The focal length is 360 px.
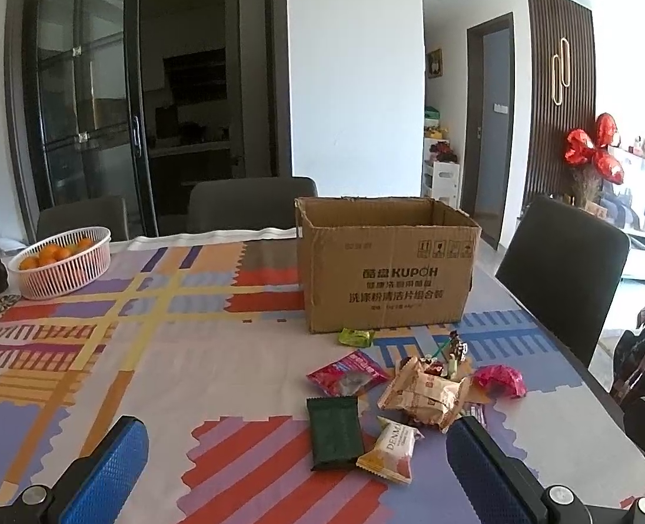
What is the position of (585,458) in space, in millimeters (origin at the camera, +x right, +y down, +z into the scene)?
(283, 189, 262)

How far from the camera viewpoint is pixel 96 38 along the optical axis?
1.33m

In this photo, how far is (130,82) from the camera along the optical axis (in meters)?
1.45

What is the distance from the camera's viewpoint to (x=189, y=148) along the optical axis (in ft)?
9.43

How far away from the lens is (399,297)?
0.47 meters

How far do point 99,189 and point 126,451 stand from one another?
2.02 meters

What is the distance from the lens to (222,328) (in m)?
0.49

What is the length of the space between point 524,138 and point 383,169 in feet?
5.10

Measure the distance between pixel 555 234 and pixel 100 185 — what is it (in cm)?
202.0

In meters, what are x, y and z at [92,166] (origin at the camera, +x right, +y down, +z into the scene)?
(-1.210, -0.560, 1.620)

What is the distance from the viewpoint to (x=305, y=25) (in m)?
1.33

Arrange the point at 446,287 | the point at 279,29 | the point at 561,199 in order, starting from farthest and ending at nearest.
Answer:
the point at 561,199
the point at 279,29
the point at 446,287

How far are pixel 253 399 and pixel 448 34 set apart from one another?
14.457 ft

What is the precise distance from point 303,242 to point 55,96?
1.93 metres

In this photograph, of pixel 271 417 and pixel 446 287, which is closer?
pixel 271 417

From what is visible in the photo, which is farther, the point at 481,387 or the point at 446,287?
the point at 446,287

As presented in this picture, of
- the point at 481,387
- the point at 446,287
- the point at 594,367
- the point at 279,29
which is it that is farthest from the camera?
the point at 594,367

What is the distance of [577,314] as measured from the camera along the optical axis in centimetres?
72.7

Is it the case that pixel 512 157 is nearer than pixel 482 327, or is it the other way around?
pixel 482 327

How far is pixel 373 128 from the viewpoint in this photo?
1544 mm

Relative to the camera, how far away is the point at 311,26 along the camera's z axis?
1338mm

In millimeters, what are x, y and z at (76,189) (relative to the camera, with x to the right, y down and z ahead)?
(-1352, -458, 1660)

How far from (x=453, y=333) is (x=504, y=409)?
0.14 metres
